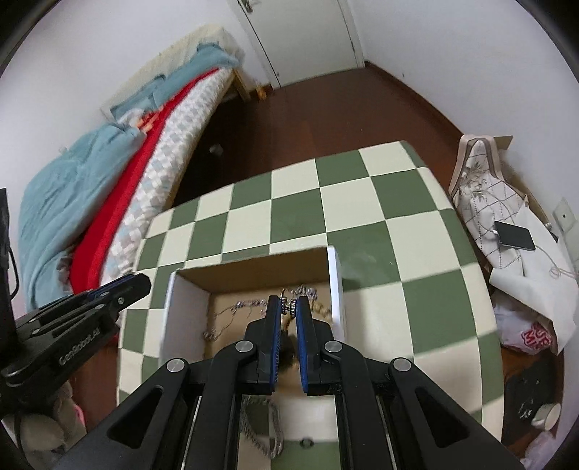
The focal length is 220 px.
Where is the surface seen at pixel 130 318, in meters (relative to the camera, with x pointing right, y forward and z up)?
(-0.293, 0.323, -0.135)

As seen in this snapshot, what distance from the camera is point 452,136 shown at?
80.3 centimetres

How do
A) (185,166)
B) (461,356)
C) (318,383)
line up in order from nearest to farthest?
(318,383) < (461,356) < (185,166)

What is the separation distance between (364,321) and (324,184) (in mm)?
202

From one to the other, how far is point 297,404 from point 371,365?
171 millimetres

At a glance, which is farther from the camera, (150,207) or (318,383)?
(150,207)

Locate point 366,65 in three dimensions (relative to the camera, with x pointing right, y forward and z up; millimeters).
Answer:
(756, 1530, 1733)

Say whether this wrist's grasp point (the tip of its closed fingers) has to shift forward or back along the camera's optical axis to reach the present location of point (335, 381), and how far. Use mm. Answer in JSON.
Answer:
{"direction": "back", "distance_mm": 67}

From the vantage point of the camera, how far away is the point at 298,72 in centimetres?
163.3

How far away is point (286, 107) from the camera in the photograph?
1457mm

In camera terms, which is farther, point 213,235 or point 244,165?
point 244,165

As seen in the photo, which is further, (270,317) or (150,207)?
(150,207)

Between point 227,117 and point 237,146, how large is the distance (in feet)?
2.18

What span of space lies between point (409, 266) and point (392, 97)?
1.50 metres

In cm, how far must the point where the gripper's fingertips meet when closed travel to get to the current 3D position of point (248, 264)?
9.6

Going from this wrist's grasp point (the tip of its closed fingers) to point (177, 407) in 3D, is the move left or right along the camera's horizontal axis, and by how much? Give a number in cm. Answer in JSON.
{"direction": "left", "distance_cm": 3.3}

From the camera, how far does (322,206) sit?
29.9cm

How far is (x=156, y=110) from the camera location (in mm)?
1237

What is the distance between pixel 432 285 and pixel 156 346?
0.38 metres

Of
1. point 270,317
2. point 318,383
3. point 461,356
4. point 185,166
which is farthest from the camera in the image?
point 185,166

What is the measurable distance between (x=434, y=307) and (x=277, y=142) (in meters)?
1.25

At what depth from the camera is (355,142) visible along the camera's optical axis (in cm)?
101.0

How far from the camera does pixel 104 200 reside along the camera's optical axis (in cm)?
54.1

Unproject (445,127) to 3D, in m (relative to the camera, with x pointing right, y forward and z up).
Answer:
(0.835, 0.843, 0.629)

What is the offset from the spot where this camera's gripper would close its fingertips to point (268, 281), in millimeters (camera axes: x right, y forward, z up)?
(-23, 117, -3)

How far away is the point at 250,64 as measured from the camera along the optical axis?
152.0cm

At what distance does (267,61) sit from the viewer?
150.7cm
